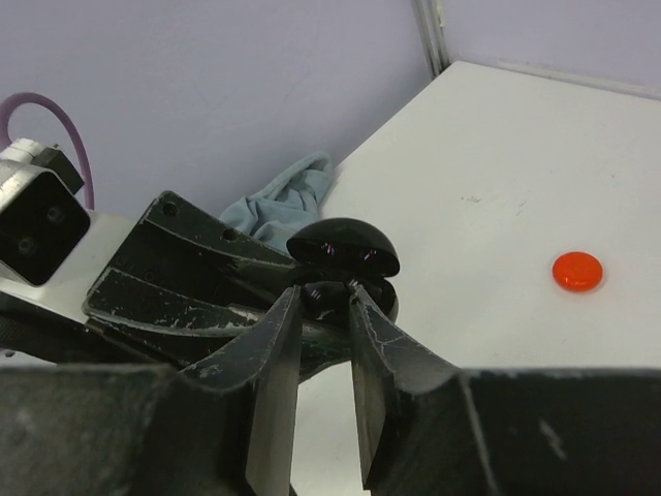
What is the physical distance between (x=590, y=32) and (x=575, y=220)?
287mm

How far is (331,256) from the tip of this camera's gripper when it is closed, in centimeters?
1.8

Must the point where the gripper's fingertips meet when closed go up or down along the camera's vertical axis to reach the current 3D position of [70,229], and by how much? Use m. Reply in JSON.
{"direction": "up", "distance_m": 0.026}

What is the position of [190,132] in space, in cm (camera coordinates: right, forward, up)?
(-21.7, 62.5, 18.1)

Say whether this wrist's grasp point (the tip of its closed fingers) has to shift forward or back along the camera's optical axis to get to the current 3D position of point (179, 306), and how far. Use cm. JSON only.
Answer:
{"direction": "forward", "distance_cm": 2.7}

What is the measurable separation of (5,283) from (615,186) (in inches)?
24.00

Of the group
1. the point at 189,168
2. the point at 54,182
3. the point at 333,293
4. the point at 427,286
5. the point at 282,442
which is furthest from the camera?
the point at 189,168

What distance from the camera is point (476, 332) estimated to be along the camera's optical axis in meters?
0.469

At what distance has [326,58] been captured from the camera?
69.4cm

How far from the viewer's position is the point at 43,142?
1.715 ft

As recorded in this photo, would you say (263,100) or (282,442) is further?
(263,100)

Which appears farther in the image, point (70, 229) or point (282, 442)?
point (70, 229)

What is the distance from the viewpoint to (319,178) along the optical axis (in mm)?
704

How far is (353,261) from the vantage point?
15.9 centimetres

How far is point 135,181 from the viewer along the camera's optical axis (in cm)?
61.3

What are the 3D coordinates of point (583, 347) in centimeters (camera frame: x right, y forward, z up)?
(26.2, 41.5, -10.2)

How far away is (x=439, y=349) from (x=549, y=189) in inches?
10.57

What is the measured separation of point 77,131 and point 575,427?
0.647 m

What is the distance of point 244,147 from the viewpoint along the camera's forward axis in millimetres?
688

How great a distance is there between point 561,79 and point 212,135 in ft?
1.881

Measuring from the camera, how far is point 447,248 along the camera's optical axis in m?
0.551

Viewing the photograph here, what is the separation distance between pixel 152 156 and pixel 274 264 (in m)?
0.509

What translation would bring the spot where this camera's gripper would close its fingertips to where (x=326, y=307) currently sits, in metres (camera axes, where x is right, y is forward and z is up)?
(0.000, 0.006, -0.005)

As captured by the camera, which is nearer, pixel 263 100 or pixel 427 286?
pixel 427 286

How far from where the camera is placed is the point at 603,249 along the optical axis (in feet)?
1.525

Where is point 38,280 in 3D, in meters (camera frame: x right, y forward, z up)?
(-0.132, 0.180, -0.014)

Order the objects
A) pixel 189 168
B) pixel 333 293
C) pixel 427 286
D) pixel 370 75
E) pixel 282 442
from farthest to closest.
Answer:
pixel 370 75, pixel 189 168, pixel 427 286, pixel 333 293, pixel 282 442
